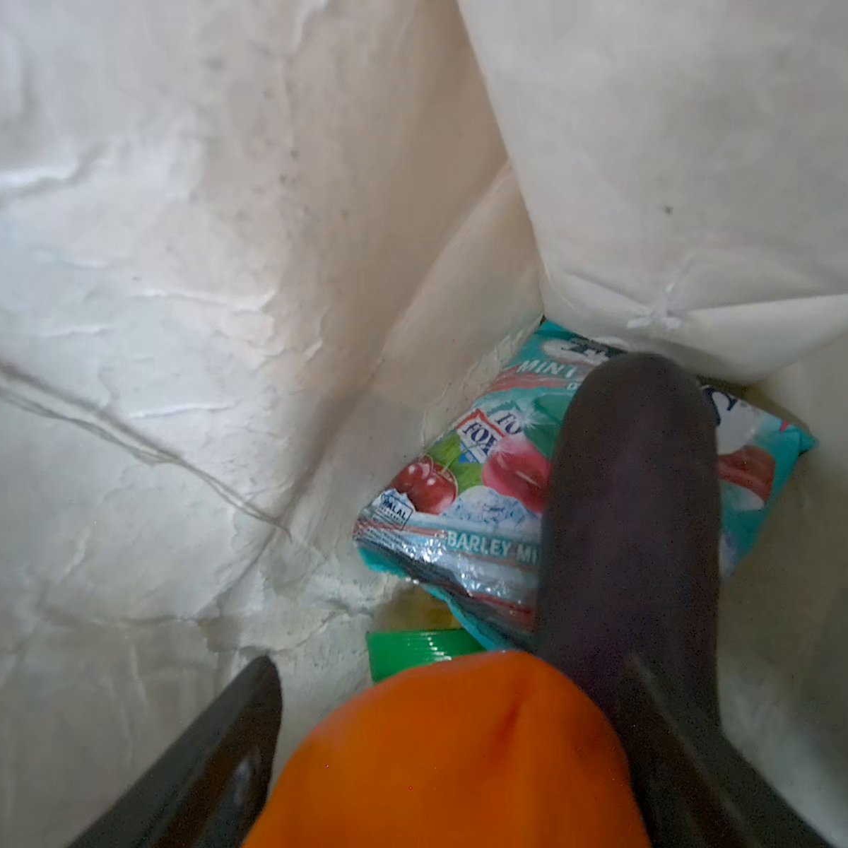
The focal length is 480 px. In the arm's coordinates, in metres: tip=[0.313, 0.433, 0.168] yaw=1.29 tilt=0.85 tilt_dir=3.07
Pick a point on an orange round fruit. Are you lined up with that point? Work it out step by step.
Orange round fruit: at (456, 757)
Going straight down, the gripper lands at: (447, 683)
Error right in the picture: about 0.006 m
Error up in the picture: about -0.007 m
Picture right, in the arm's axes = (cos(yaw), sin(yaw)) = (cos(1.29), sin(1.29)) = (0.277, 0.961)
Picture up, in the arm's axes = (-sin(yaw), cos(yaw)) = (-0.961, 0.277)
Move = error right * picture right + error up * picture up = 0.006 * (0.277, 0.961) + (-0.007) * (-0.961, 0.277) = (0.008, 0.004) m
Goal = tip + move = (0.313, 0.433) + (0.008, 0.004) = (0.321, 0.437) m
Length of the move = sqrt(0.008^2 + 0.004^2) = 0.009 m
Lined up (within 0.02 m)? 0.009 < 0.02, so yes
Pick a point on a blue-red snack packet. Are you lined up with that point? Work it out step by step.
Blue-red snack packet: at (447, 506)
Going straight down, the gripper lands at: (447, 683)
Error right in the picture: about -0.012 m
Error up in the picture: about 0.042 m
Picture right, in the arm's axes = (cos(yaw), sin(yaw)) = (cos(1.29), sin(1.29)) = (0.277, 0.961)
Picture up, in the arm's axes = (-sin(yaw), cos(yaw)) = (-0.961, 0.277)
Move = error right * picture right + error up * picture up = -0.012 * (0.277, 0.961) + 0.042 * (-0.961, 0.277) = (-0.044, 0.000) m
Goal = tip + move = (0.313, 0.433) + (-0.044, 0.000) = (0.269, 0.433) m
Length of the move = sqrt((-0.044)^2 + 0.000^2) = 0.044 m
Lined up (within 0.02 m)? 0.044 >= 0.02, so no
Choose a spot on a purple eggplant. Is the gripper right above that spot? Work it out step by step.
Purple eggplant: at (631, 514)
Going straight down, the gripper lands at: (447, 683)
Error right in the picture: about 0.042 m
Error up in the picture: about 0.033 m
Picture right, in the arm's axes = (cos(yaw), sin(yaw)) = (cos(1.29), sin(1.29)) = (0.277, 0.961)
Picture up, in the arm's axes = (-sin(yaw), cos(yaw)) = (-0.961, 0.277)
Move = error right * picture right + error up * picture up = 0.042 * (0.277, 0.961) + 0.033 * (-0.961, 0.277) = (-0.020, 0.050) m
Goal = tip + move = (0.313, 0.433) + (-0.020, 0.050) = (0.293, 0.483) m
Length of the move = sqrt((-0.020)^2 + 0.050^2) = 0.054 m
Lined up (within 0.02 m)? 0.054 >= 0.02, so no
